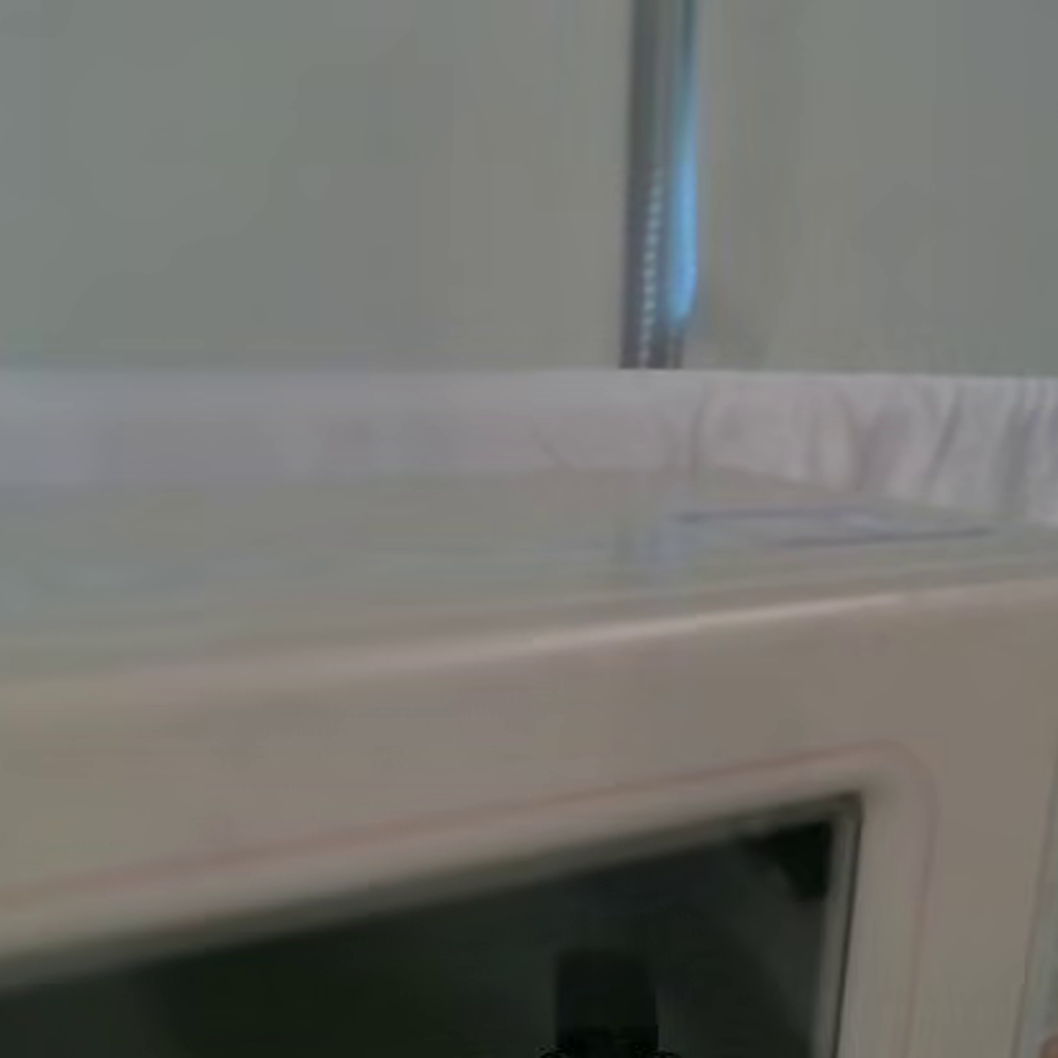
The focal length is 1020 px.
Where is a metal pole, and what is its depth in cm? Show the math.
Pixel: (662, 178)
Endpoints: (628, 183), (695, 185)
Apparent size = sqrt((695 - 628)^2 + (185 - 183)^2) = 67 px
Physical size: about 5.8 cm
Depth = focal length * physical size / apparent size = 1020 * 5.8 / 67 = 88.3 cm
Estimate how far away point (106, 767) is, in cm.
17.9
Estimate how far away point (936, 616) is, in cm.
26.1
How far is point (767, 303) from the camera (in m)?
0.90
